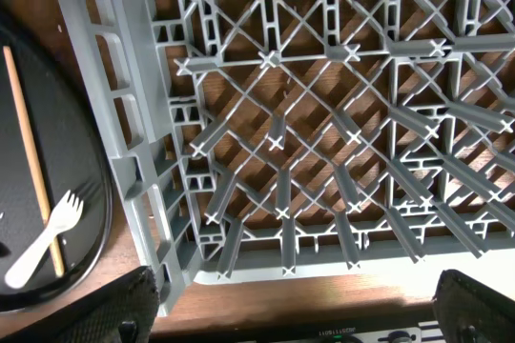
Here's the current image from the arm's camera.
fingertip aim correction toward the wooden stick:
Left 10.1 inches; up 0.9 inches
the fork distance along gripper axis:
7.8 inches
end effector to the wooden stick axial:
8.3 inches
sideways alignment to the fork:
Left 9.6 inches
